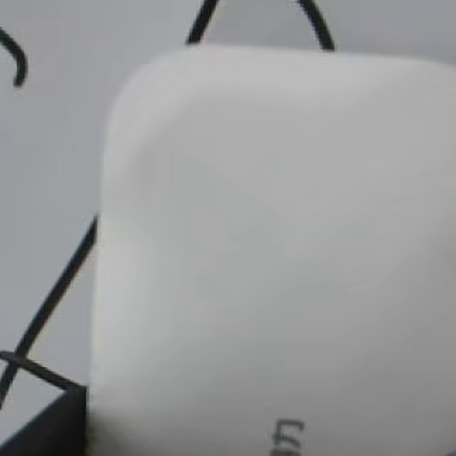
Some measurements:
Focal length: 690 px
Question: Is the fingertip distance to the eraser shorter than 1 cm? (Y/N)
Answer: N.

